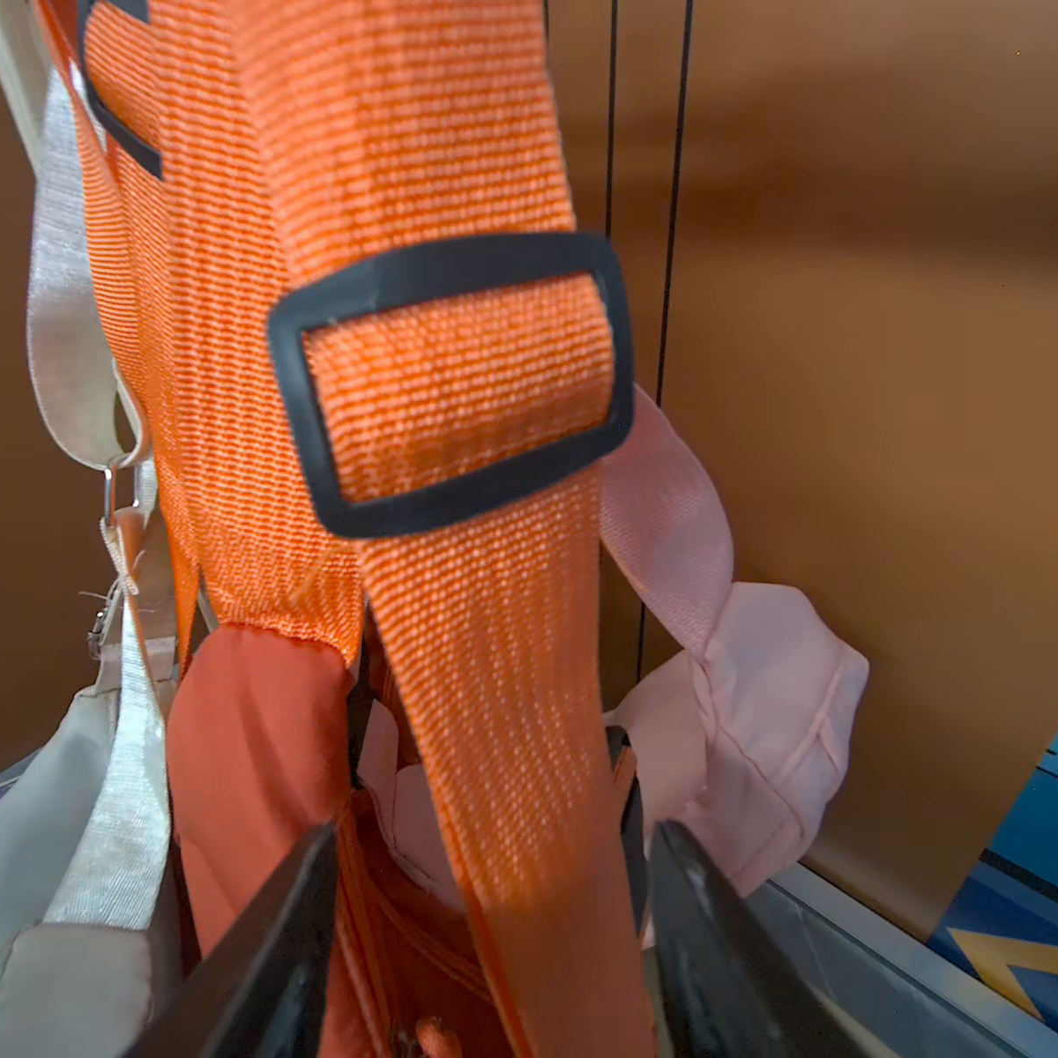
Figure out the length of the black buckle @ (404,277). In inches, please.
2
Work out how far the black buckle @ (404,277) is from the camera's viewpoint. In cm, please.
7
